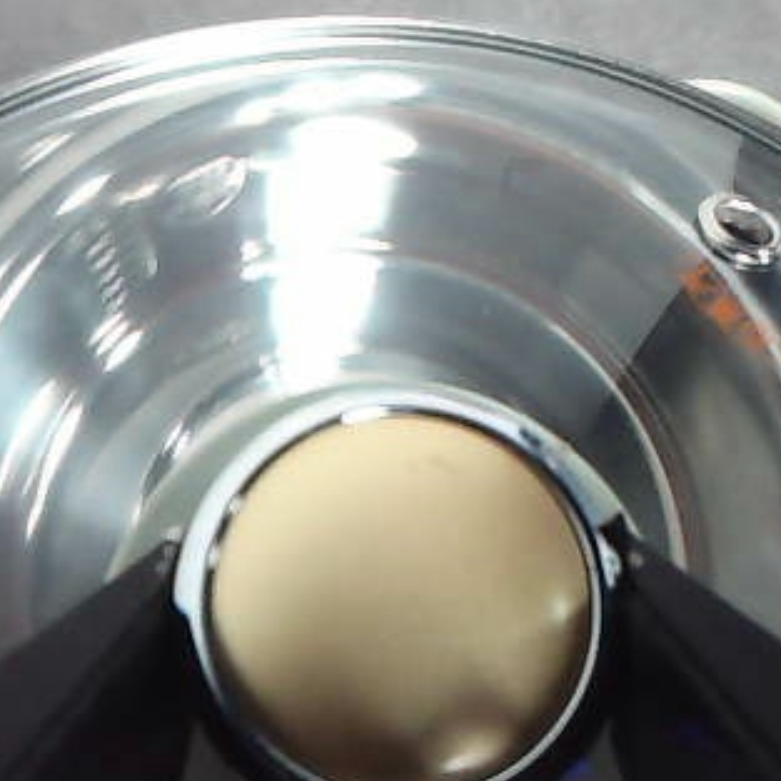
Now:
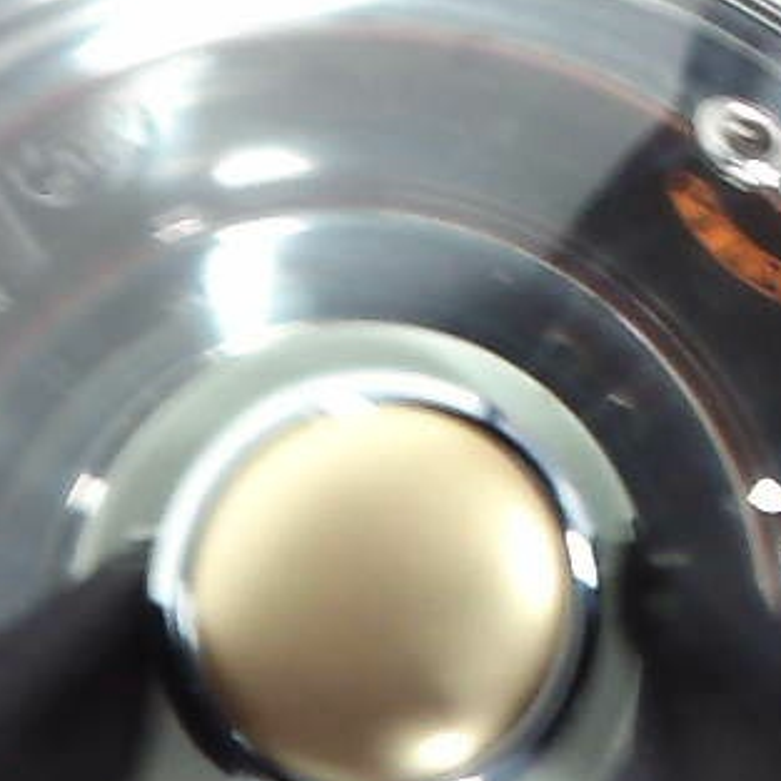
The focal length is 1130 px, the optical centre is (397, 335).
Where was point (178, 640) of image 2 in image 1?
moved
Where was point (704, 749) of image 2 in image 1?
on the gripper
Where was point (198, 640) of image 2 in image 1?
moved
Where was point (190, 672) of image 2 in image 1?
moved
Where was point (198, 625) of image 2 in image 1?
moved
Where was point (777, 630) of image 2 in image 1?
on the gripper
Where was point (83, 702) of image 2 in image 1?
on the gripper
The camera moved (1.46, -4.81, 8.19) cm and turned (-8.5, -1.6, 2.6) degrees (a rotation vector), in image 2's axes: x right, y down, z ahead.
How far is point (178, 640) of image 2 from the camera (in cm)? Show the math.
Same point in image 1: it moved, so can't triangulate
Depth by eye: about 12.1 cm
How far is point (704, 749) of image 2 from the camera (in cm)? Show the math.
Same point in image 1: it moves with the camera, so can't triangulate
Depth by eye: about 10.5 cm
